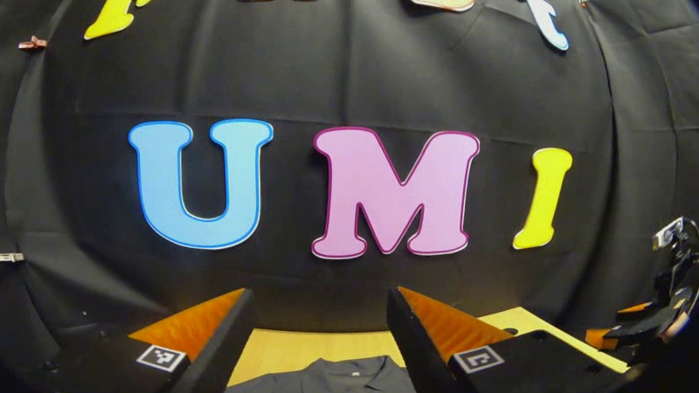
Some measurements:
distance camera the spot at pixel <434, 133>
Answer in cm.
56.7 centimeters

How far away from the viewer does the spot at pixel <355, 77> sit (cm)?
53.5 centimeters

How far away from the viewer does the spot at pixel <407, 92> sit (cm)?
54.9 centimeters

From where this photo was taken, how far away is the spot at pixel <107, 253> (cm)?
53.9 centimeters

